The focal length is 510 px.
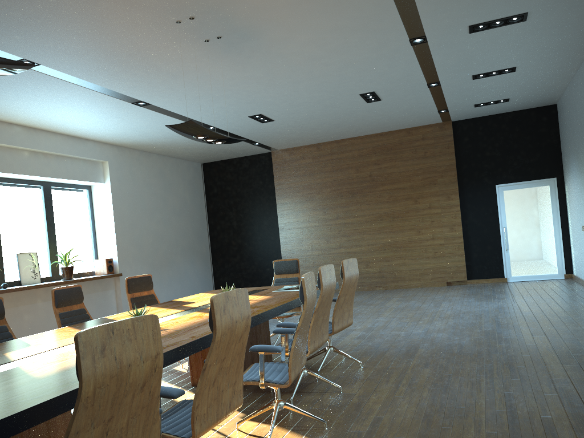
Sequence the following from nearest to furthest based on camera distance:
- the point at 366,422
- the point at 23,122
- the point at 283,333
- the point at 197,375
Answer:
1. the point at 366,422
2. the point at 283,333
3. the point at 197,375
4. the point at 23,122

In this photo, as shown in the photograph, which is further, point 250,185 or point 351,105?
point 250,185

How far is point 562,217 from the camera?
10.7 metres

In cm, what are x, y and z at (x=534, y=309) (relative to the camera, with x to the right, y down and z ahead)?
(359, 100, 748)

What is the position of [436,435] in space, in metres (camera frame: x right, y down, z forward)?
(0.95, 1.27, 3.31)

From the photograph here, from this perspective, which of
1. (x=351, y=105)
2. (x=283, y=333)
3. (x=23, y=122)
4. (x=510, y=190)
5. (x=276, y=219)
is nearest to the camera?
(x=283, y=333)

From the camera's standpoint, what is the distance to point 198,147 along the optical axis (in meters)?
11.6

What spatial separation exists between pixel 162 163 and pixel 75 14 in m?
7.33

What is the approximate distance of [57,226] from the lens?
9.58 m

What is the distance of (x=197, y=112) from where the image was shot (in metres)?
8.65

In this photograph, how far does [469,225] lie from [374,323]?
4.93 m

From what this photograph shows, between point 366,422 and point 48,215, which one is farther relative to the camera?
point 48,215

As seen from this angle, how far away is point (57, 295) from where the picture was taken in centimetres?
513

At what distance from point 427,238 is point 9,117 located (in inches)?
339

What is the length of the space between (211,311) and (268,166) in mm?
10749

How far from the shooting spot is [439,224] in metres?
11.5

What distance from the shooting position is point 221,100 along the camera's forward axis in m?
8.06

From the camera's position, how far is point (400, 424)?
11.7ft

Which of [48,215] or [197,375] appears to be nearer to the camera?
[197,375]

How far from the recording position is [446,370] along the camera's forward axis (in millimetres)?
4770

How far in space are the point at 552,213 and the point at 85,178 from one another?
380 inches

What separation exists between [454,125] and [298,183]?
3.91 meters

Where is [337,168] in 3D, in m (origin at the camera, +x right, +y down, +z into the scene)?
(1.12, -1.80, 12.33)
